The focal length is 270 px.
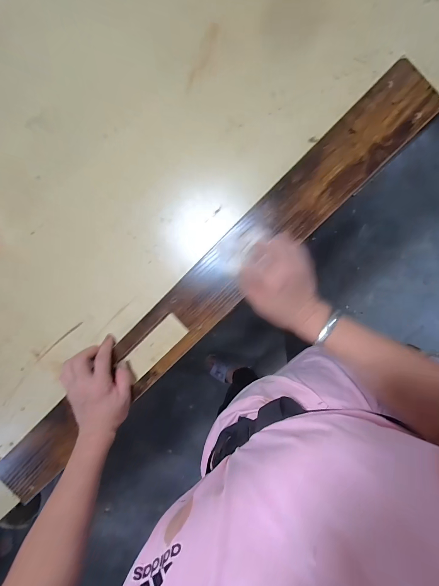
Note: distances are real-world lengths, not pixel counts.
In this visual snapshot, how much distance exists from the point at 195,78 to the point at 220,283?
0.968 feet

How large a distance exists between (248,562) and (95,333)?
38.8cm

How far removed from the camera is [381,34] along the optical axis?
1.234 feet

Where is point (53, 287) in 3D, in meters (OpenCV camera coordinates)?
(-0.267, -0.004, 0.472)

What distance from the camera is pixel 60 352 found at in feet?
1.531

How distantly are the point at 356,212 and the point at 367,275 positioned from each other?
0.902 feet

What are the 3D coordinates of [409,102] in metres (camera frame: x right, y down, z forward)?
(0.253, -0.248, 0.357)

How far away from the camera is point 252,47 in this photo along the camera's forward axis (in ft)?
1.321

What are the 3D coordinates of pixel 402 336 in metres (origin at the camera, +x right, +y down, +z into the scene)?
(0.831, 0.203, 1.136)

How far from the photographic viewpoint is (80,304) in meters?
0.466

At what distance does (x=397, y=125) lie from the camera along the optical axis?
0.360m

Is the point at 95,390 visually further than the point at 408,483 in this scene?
Yes

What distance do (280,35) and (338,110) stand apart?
126 millimetres

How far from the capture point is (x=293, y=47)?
0.396m

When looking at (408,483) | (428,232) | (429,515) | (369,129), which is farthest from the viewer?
(428,232)

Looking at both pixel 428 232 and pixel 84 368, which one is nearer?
pixel 84 368

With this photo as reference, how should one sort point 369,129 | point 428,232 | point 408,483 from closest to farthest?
point 408,483
point 369,129
point 428,232

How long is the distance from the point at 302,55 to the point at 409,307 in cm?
112.8

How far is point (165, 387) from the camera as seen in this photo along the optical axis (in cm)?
132.6

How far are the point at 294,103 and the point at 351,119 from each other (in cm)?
8.5

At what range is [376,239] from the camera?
1143mm

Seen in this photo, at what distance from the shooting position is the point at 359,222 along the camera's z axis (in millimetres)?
1137

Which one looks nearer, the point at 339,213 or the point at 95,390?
the point at 95,390
